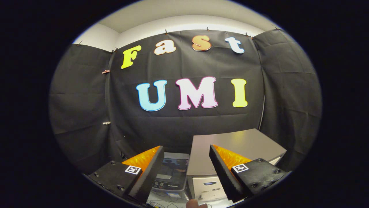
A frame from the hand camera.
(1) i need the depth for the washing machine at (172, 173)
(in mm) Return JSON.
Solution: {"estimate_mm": 406}
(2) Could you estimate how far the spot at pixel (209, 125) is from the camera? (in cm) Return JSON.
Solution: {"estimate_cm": 84.1}
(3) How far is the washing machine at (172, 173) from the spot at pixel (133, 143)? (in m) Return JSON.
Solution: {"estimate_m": 0.792}
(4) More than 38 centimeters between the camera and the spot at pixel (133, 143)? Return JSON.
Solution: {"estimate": true}
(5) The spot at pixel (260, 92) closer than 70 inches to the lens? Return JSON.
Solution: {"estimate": true}
